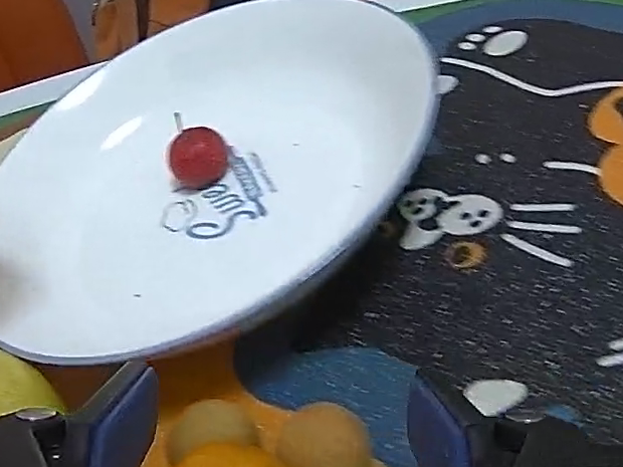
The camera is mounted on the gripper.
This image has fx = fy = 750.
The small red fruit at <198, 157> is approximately 2.6 centimetres in width.
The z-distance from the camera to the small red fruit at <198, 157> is 31.4 centimetres.
